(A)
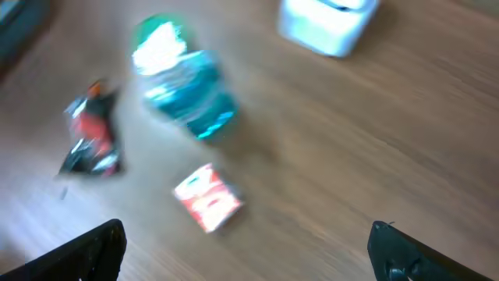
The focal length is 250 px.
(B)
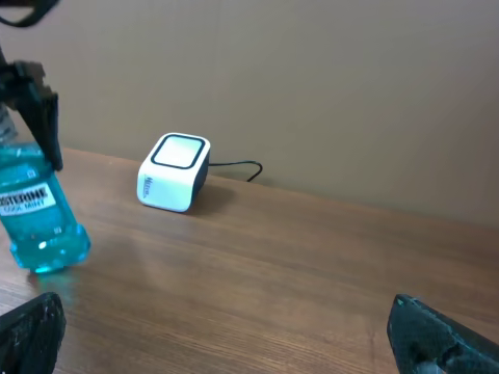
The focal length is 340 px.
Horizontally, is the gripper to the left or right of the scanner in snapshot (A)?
left
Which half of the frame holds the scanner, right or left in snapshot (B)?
left
